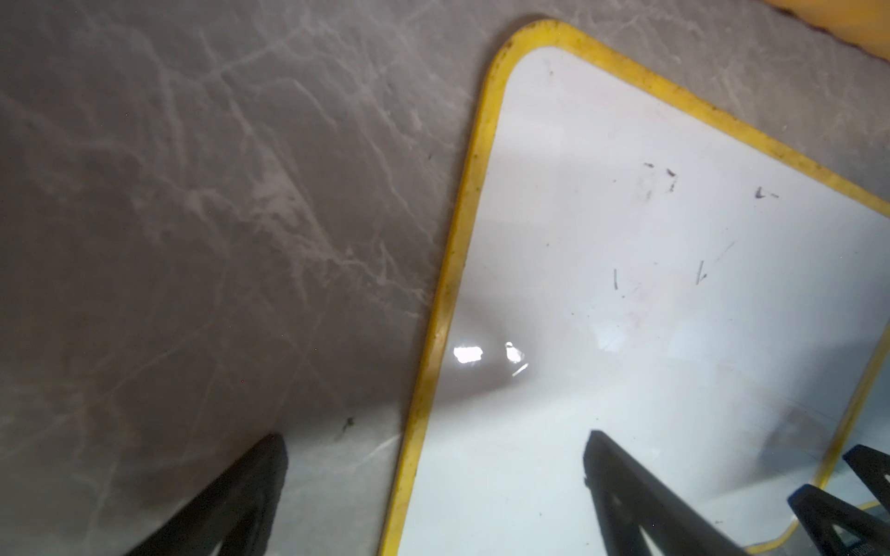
In the wrist image, what vertical offset does the yellow-rimmed whiteboard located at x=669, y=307 have from the end effector's pointing axis? Use inches.
Answer:
Up 0.7 inches
which way to nudge the arm for the yellow-rimmed whiteboard, left or right
Options: right | left
Answer:
right
Forward distance along the gripper's axis, fingertips to the yellow-rimmed whiteboard?
Options: 1.1 inches | 0.4 inches | 1.9 inches | 0.7 inches
Answer:
1.9 inches
